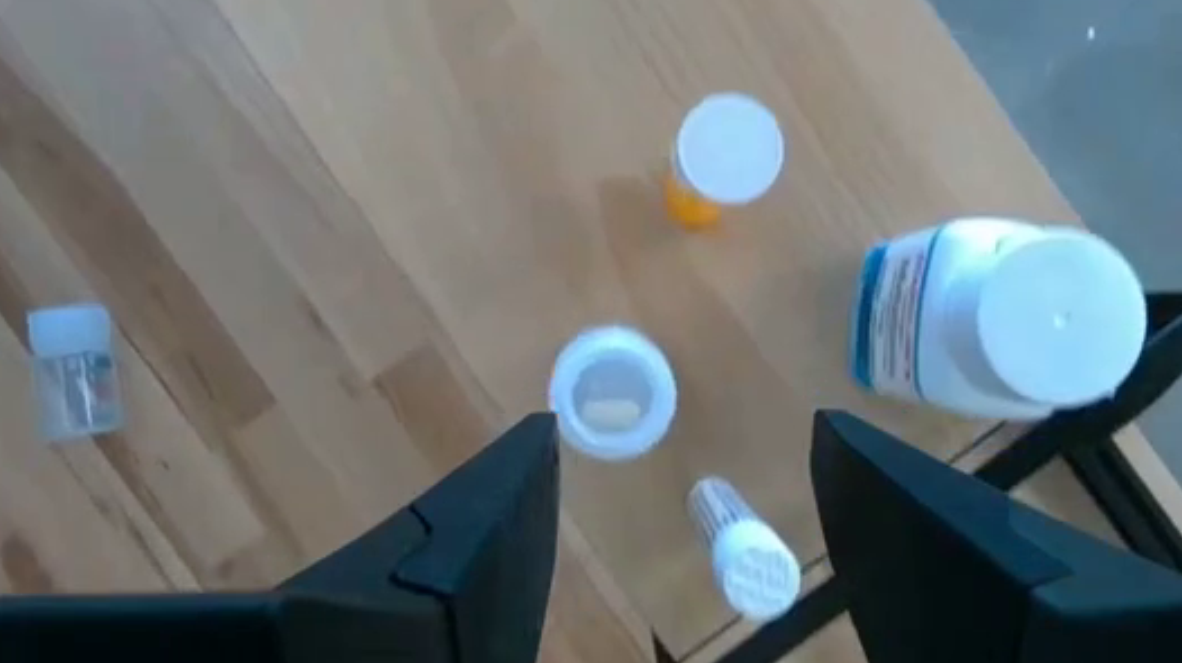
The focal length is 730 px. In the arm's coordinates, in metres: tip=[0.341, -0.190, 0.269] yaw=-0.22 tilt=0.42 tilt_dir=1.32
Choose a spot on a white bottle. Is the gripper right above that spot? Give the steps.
White bottle: pixel (1001, 311)
Spot straight below the gripper: (666, 409)
Offset right in the image ≈ 0.071 m
Offset up in the image ≈ 0.023 m
Image right, in the arm's axes = (cos(yaw), sin(yaw)) = (cos(-0.22), sin(-0.22)) = (0.976, -0.218)
Image up, in the arm's axes = (-sin(yaw), cos(yaw)) = (0.218, 0.976)
Move = offset right * image right + offset up * image up = 0.071 * (0.976, -0.218) + 0.023 * (0.218, 0.976) = (0.074, 0.007) m
Goal = tip + move = (0.341, -0.190) + (0.074, 0.007) = (0.415, -0.183) m
Length of the move = sqrt(0.074^2 + 0.007^2) = 0.074 m
Lined up (within 0.02 m)? 0.074 >= 0.02, so no
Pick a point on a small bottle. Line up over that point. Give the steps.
Small bottle: pixel (70, 333)
Spot straight below the gripper: (666, 409)
Offset right in the image ≈ -0.278 m
Offset up in the image ≈ 0.023 m
Image right, in the arm's axes = (cos(yaw), sin(yaw)) = (cos(-0.22), sin(-0.22)) = (0.976, -0.218)
Image up, in the arm's axes = (-sin(yaw), cos(yaw)) = (0.218, 0.976)
Move = offset right * image right + offset up * image up = -0.278 * (0.976, -0.218) + 0.023 * (0.218, 0.976) = (-0.266, 0.083) m
Goal = tip + move = (0.341, -0.190) + (-0.266, 0.083) = (0.075, -0.107) m
Length of the move = sqrt((-0.266)^2 + 0.083^2) = 0.279 m
Lined up before moving (within 0.02 m)? 0.279 >= 0.02, so no
